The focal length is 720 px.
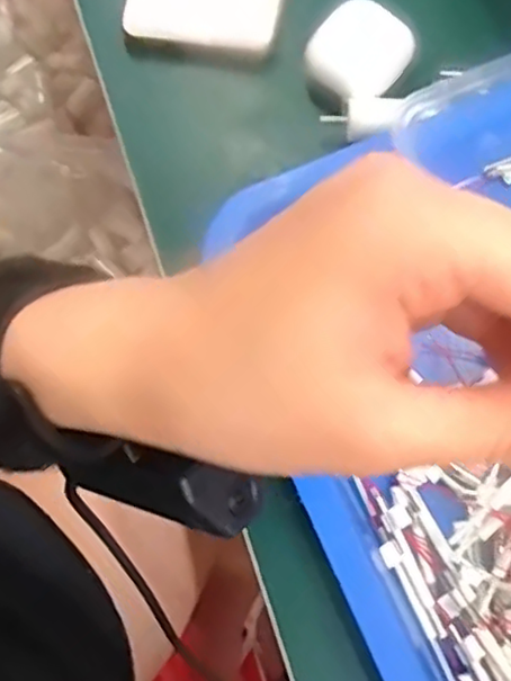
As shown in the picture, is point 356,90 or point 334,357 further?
point 356,90

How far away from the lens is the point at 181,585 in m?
0.556

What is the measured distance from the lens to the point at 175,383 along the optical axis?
0.515ft

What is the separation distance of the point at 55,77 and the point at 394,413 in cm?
79.6

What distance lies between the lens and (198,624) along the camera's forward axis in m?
0.559

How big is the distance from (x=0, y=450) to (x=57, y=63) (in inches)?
28.72

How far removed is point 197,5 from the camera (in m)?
0.382

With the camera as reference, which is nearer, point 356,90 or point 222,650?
point 356,90

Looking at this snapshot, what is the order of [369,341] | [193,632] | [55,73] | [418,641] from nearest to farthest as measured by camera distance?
1. [369,341]
2. [418,641]
3. [193,632]
4. [55,73]

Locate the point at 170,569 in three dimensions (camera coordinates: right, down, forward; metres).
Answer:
(-0.062, 0.170, 0.554)

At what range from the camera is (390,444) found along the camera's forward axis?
0.486 ft

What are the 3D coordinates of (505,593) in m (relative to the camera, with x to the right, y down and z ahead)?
(0.095, 0.096, 0.271)

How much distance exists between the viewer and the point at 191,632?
21.96 inches

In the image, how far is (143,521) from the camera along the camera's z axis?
21.48 inches

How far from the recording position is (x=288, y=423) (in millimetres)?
152

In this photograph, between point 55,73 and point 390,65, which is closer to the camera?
point 390,65

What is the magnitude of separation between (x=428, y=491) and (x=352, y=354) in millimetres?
168

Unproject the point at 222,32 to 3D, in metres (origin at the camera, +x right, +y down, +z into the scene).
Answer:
(-0.017, -0.168, 0.387)

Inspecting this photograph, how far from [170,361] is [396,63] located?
0.249m

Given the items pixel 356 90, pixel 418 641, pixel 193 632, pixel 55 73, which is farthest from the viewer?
pixel 55 73

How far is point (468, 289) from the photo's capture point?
0.134m
